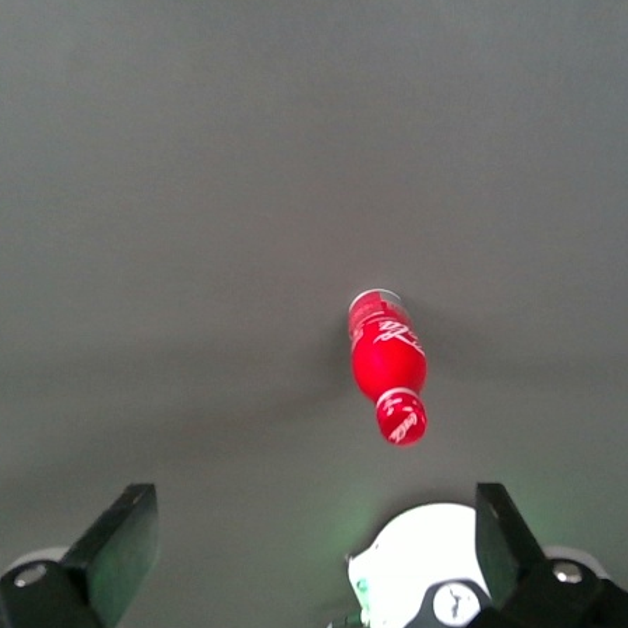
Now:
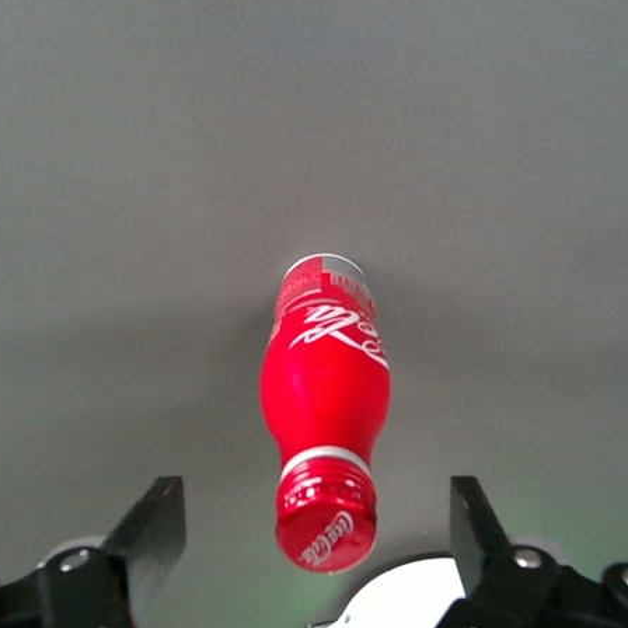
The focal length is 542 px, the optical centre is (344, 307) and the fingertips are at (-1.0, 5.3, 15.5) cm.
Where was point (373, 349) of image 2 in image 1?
[419, 347]
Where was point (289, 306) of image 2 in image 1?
[365, 321]
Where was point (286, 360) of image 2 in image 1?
[371, 351]
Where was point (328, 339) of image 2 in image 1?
[394, 339]
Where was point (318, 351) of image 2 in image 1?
[389, 346]
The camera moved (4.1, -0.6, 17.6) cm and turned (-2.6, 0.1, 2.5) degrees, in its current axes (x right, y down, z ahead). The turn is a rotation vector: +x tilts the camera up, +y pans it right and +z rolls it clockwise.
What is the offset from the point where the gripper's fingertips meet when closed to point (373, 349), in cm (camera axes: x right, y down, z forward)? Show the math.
Match in image 1: (419, 347)
Lens distortion: small
Without the rotation = (419, 347) rotated by (2.6, -0.1, -2.5) degrees = (419, 319)
Shift in x = 419 - 373 = 46 px
Pixels from centre = 419 - 344 = 75 px
Depth = (focal length * move right - pixels from centre * move ahead) / shift = (542 * 4.1 - 75 * 17.6) / 46 = (2222.2 - 1320) / 46 = 902.2 / 46 = 19.6 cm
Right of the camera = (x - centre x) * depth / focal length = (373 - 344) * 19.6 / 542 = 1.0 cm
Down from the camera = (y - centre y) * depth / focal length = (349 - 307) * 19.6 / 542 = 1.5 cm
Offset = (right, down, depth) - fingertips = (1.0, 1.5, 19.6) - (-1.0, 5.3, 15.5) = (2.0, -3.8, 4.1) cm
Would closing now pinch that exact spot? no
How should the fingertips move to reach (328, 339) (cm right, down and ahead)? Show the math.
Match in image 1: (394, 339)
Lens distortion: small
Without the rotation = (394, 339) rotated by (2.6, -0.1, -2.5) degrees = (394, 312)
Shift in x = 394 - 328 = 66 px
Pixels from centre = 394 - 344 = 50 px
Depth = (focal length * move right - pixels from centre * move ahead) / shift = (542 * 4.1 - 50 * 17.6) / 66 = (2222.2 - 880) / 66 = 1342.2 / 66 = 20.3 cm
Right of the camera = (x - centre x) * depth / focal length = (328 - 344) * 20.3 / 542 = -0.6 cm
Down from the camera = (y - centre y) * depth / focal length = (339 - 307) * 20.3 / 542 = 1.2 cm
Offset = (right, down, depth) - fingertips = (-0.6, 1.2, 20.3) - (-1.0, 5.3, 15.5) = (0.4, -4.1, 4.8) cm
Would closing now pinch that exact spot? no
